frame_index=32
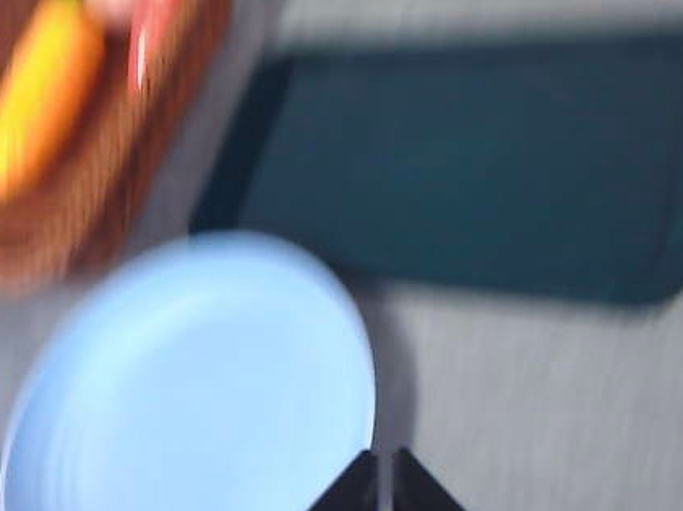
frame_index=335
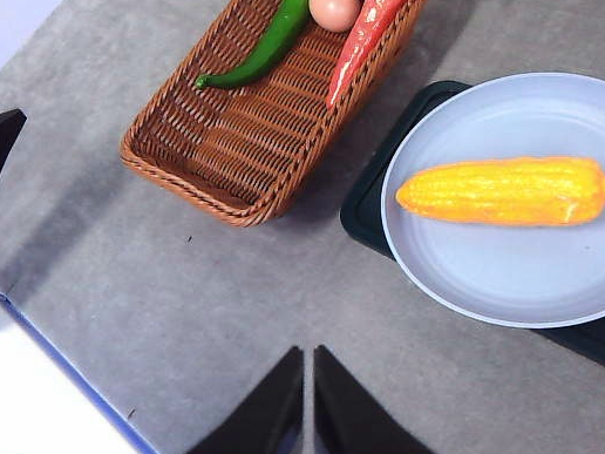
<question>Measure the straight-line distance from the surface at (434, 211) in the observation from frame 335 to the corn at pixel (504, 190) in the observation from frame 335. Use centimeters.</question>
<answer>about 5.0cm</answer>
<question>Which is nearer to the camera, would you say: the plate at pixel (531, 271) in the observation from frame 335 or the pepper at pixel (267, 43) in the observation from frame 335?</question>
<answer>the plate</answer>
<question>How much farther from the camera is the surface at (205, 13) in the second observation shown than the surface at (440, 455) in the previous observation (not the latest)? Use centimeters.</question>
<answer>33.7cm</answer>
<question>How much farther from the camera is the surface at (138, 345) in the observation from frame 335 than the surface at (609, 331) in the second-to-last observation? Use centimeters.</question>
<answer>15.4cm</answer>
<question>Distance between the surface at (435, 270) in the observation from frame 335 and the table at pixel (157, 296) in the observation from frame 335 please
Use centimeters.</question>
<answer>about 24.6cm</answer>
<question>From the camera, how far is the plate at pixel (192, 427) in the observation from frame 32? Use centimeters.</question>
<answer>about 36.2cm</answer>
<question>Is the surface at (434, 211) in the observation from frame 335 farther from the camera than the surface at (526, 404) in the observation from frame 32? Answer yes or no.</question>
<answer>yes</answer>
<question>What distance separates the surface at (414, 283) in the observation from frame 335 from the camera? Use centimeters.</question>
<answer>about 35.4cm</answer>
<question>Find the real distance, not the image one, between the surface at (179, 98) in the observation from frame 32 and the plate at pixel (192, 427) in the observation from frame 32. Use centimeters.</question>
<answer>about 20.6cm</answer>
